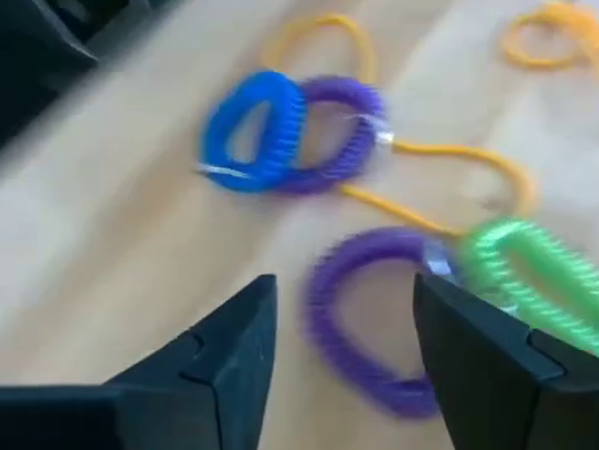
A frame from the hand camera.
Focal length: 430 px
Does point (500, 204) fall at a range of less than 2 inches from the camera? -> No.
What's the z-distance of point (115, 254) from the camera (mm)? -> Roughly 168 millimetres.
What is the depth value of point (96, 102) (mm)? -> Roughly 215 millimetres.
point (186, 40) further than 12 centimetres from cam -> Yes.
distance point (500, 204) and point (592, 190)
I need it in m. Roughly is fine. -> Roughly 0.03 metres.
